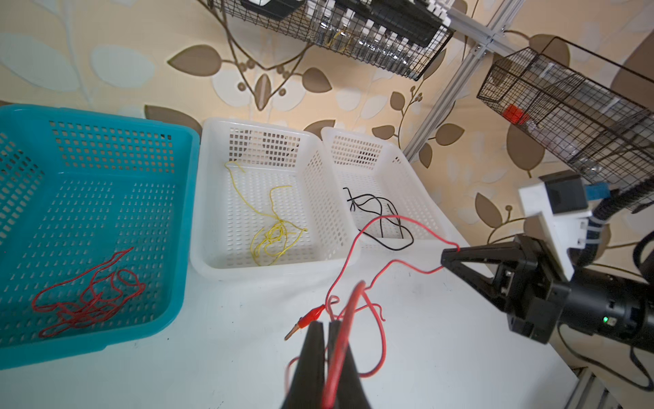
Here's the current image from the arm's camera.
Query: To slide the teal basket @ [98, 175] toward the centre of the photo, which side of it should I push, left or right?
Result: Left.
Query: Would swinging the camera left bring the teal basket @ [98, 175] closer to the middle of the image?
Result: Yes.
